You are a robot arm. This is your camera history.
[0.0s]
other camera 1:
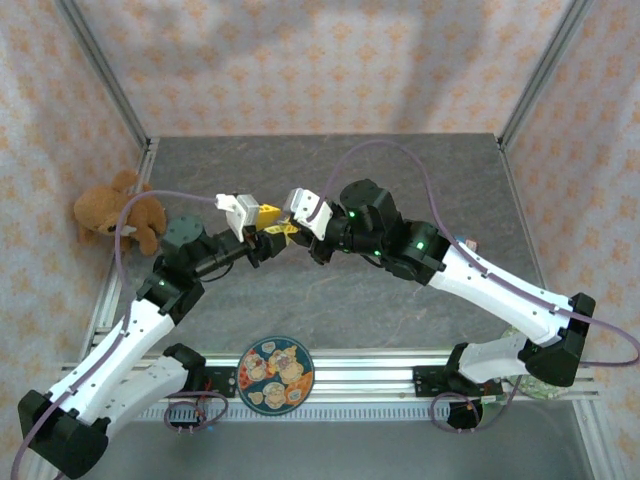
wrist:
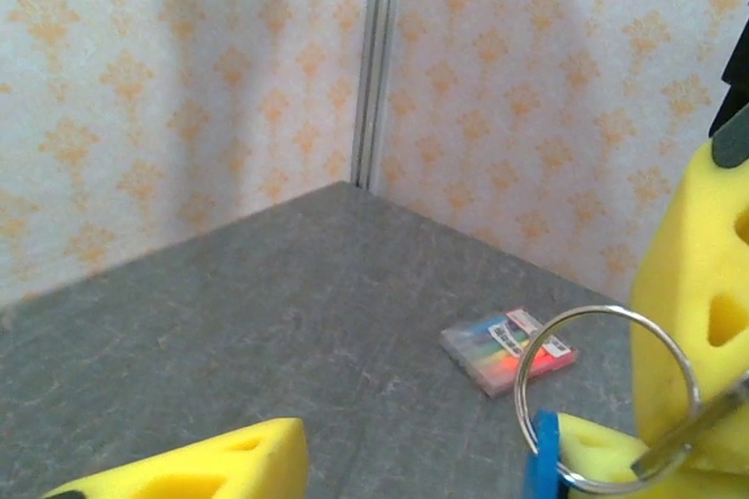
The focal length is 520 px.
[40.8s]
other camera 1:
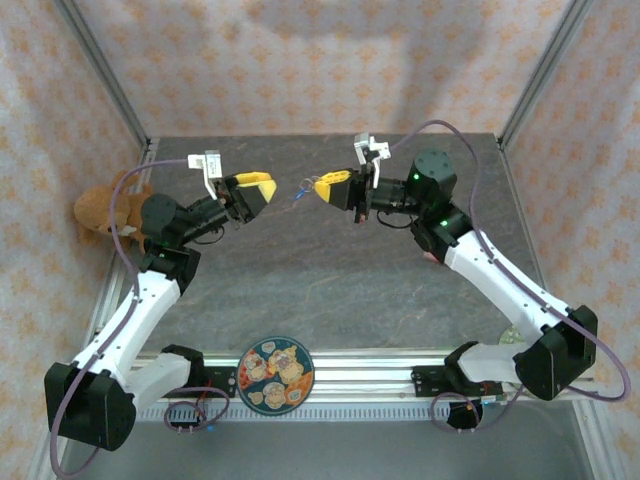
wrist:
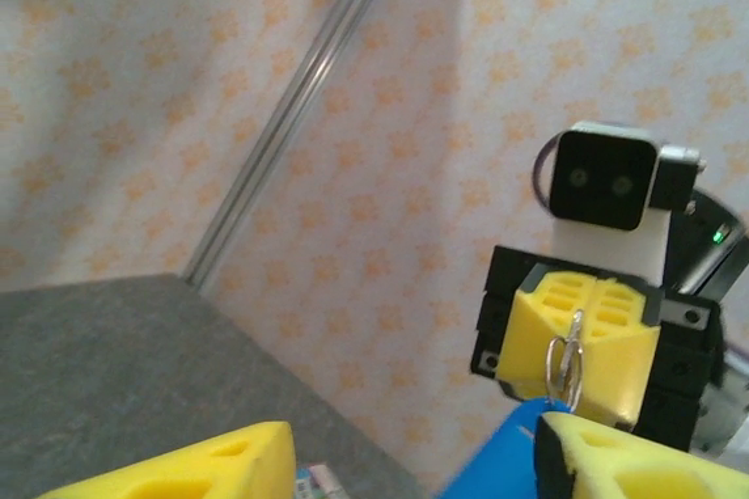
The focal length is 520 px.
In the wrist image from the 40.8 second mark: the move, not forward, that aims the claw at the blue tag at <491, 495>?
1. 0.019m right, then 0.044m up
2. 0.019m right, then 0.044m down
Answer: 2
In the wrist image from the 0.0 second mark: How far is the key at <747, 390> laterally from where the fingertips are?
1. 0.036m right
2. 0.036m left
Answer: 1
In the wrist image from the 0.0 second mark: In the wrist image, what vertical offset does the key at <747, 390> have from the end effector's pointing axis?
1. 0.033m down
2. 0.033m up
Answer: 2
